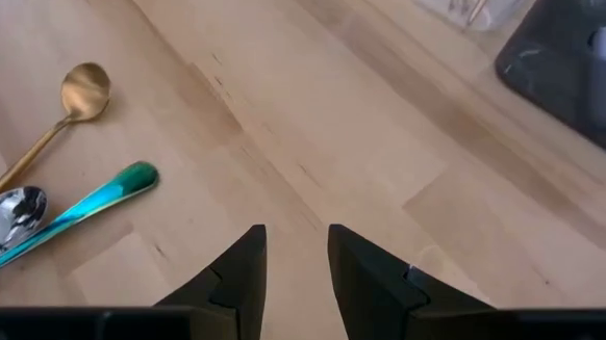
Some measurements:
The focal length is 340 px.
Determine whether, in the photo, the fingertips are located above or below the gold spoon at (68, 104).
below
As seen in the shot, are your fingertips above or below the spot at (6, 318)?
above
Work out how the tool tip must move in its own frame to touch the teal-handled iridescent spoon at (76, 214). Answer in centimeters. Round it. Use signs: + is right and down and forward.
-12, 3, 8
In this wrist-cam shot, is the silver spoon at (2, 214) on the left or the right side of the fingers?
left
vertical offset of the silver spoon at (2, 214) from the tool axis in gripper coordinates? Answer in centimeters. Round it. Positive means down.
3
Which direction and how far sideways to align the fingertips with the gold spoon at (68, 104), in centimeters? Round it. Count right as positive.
-15
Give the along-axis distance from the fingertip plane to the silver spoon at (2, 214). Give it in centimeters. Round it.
7
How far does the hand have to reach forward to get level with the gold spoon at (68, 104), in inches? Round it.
5
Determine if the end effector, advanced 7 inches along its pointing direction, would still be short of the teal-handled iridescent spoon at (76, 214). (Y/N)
N
